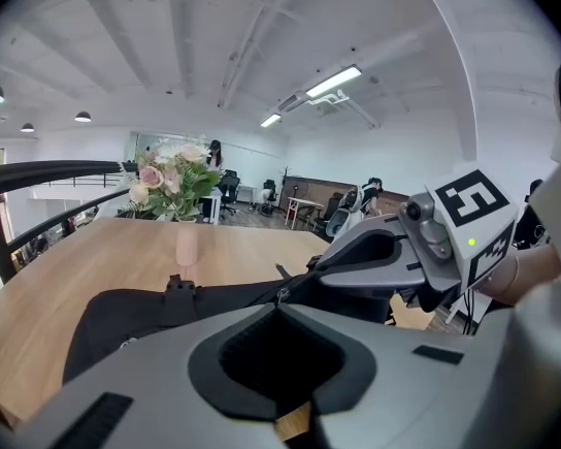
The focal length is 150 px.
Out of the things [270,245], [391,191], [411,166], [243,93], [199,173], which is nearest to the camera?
[199,173]

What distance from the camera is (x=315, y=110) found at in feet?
11.65

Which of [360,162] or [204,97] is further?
[204,97]

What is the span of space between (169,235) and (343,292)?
1.995 ft

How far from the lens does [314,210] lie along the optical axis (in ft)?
13.21

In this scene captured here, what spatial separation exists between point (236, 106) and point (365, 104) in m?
4.02

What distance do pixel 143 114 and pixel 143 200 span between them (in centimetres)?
621.6

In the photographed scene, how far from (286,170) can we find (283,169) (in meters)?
0.13

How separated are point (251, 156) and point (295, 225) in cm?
315.5

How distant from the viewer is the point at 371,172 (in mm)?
2947

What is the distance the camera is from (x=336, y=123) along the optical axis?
3673 millimetres

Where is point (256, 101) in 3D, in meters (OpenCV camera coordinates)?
(-0.686, -3.720, 3.973)

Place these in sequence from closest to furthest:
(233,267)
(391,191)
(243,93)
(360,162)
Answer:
(233,267) → (391,191) → (360,162) → (243,93)

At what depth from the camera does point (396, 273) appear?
117 mm

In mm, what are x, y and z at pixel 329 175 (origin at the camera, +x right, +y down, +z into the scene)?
(1283, -1268, 3905)

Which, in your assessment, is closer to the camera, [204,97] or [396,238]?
[396,238]

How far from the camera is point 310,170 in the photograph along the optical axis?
14.753 feet

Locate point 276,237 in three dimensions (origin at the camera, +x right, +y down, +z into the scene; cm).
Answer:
(-1.8, 6.7, 76.7)

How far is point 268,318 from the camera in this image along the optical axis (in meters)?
0.09

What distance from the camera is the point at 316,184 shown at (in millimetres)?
4300

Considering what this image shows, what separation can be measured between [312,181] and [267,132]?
2768 mm

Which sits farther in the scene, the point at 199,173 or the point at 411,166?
the point at 411,166

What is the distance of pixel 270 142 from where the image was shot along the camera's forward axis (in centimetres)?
547.2
